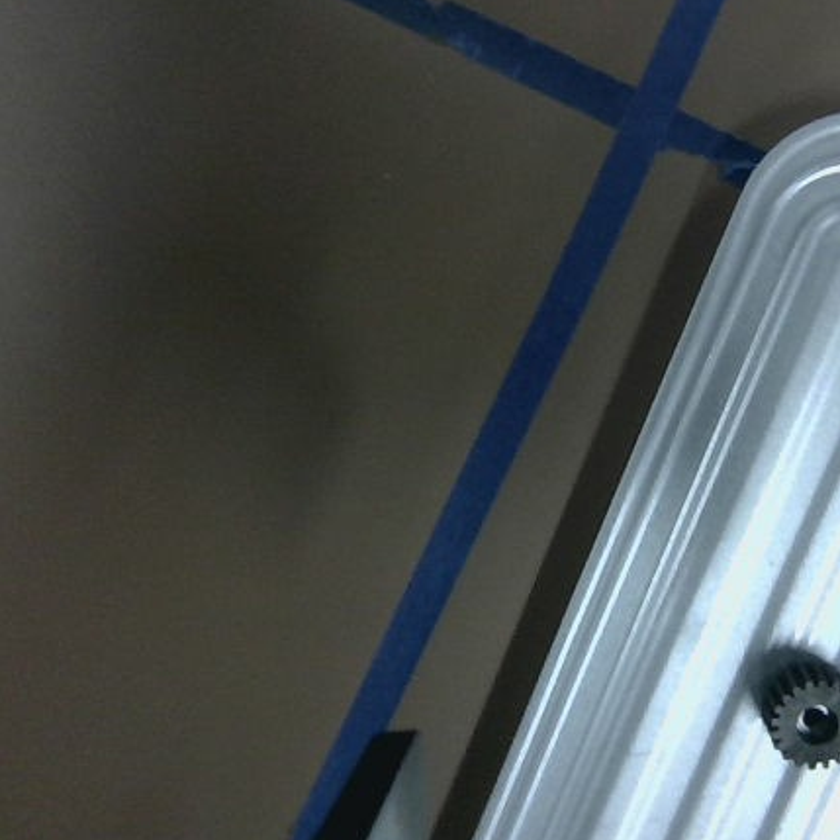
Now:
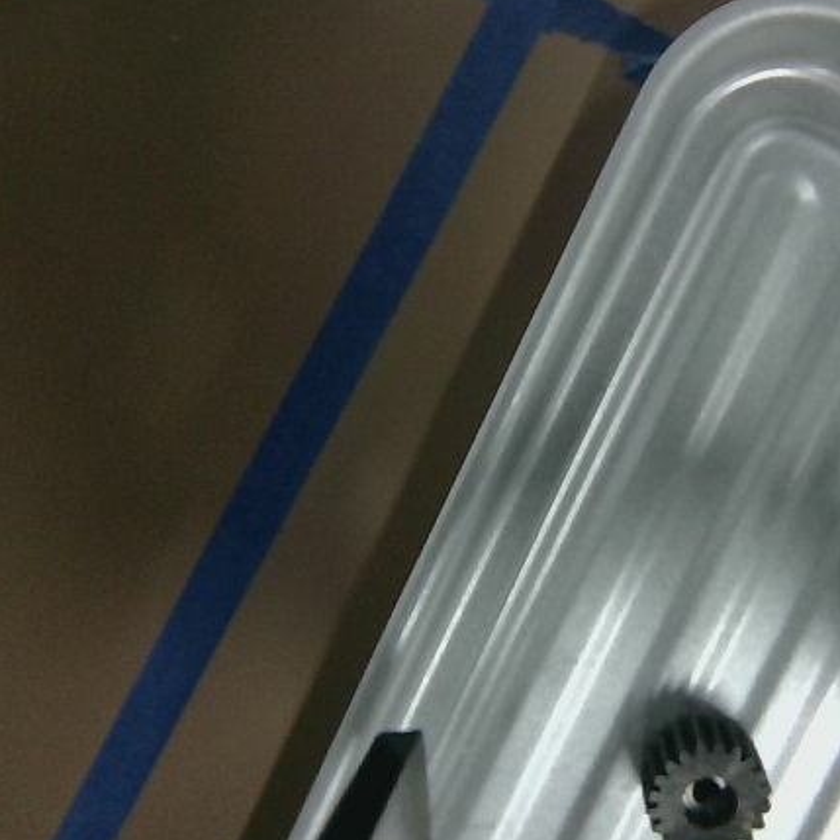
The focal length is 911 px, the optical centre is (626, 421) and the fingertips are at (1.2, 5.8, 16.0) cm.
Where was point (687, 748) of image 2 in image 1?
[798, 685]
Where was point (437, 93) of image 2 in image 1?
[581, 201]
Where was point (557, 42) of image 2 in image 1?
[669, 156]
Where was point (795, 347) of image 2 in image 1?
out of view
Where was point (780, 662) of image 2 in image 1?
out of view
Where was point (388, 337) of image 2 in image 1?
[554, 387]
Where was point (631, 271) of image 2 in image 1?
[735, 325]
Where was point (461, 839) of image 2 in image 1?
[625, 764]
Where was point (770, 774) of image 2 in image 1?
out of view
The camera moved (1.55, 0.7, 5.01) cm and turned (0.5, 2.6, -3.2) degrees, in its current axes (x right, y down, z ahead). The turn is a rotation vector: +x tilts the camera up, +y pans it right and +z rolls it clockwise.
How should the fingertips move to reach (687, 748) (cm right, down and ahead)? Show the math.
Match in image 1: (798, 685)
Lens distortion: small
Without the rotation = (798, 685) rotated by (-0.5, -2.6, 3.2) degrees = (741, 700)
Disparity in x = 741 - 687 = 54 px
Pixels from centre = 741 - 626 = 115 px
Depth = (focal length · move right - pixels from centre · move ahead) / disparity = (911 · 1.55 - 115 · 5.01) / 54 = (1412.05 - 576.15) / 54 = 835.9 / 54 = 15.5 cm
Right of the camera = (x - centre x) · depth / focal length = (687 - 626) · 15.5 / 911 = 1.0 cm
Down from the camera = (y - centre y) · depth / focal length = (748 - 421) · 15.5 / 911 = 5.6 cm
Offset = (right, down, depth) - fingertips = (1.0, 5.6, 15.5) - (1.2, 5.8, 16.0) = (-0.2, -0.2, -0.5) cm
Between the fingers? yes
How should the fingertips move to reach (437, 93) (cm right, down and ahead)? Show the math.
Match in image 1: (581, 201)
Lens distortion: small
Without the rotation = (581, 201) rotated by (-0.5, -2.6, 3.2) degrees = (552, 205)
Disparity in x = 552 - 437 = 115 px
Pixels from centre = 552 - 626 = -74 px
Depth = (focal length · move right - pixels from centre · move ahead) / disparity = (911 · 1.55 - (-74) · 5.01) / 115 = (1412.05 - (-370.74)) / 115 = 1782.79 / 115 = 15.5 cm
Right of the camera = (x - centre x) · depth / focal length = (437 - 626) · 15.5 / 911 = -3.2 cm
Down from the camera = (y - centre y) · depth / focal length = (93 - 421) · 15.5 / 911 = -5.6 cm
Offset = (right, down, depth) - fingertips = (-3.2, -5.6, 15.5) - (1.2, 5.8, 16.0) = (-4.4, -11.4, -0.5) cm
Between the fingers? no
